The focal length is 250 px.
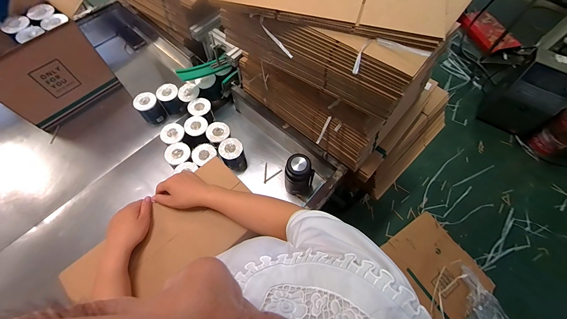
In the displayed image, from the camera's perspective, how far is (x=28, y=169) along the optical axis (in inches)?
40.18

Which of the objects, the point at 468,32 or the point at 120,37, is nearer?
the point at 120,37

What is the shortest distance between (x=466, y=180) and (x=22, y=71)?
2.404 meters

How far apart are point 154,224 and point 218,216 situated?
13.8 centimetres

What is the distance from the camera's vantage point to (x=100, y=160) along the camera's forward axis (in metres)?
1.068

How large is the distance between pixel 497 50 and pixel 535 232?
1.535 meters

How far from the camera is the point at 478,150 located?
69.80 inches

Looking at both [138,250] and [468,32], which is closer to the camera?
[138,250]

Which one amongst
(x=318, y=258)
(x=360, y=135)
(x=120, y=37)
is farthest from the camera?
(x=120, y=37)

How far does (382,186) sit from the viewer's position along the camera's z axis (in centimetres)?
108.6

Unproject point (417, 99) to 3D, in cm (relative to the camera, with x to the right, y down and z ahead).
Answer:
(54.7, -24.5, 101.5)

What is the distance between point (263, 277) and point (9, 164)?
4.312 ft

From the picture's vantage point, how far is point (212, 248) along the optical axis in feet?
1.763

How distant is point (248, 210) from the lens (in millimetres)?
501

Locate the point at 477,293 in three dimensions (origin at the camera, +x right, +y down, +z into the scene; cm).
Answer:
(143.2, 98.9, 184.2)

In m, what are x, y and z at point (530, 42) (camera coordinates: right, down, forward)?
(1.973, -0.935, 1.988)

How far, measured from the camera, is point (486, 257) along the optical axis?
1683 mm

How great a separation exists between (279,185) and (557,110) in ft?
5.620

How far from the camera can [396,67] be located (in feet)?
1.797

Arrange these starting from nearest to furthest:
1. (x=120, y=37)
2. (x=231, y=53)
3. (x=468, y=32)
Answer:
(x=231, y=53)
(x=120, y=37)
(x=468, y=32)

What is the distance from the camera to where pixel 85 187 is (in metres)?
1.014

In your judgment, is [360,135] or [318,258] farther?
[360,135]

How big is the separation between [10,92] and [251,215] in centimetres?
113.2
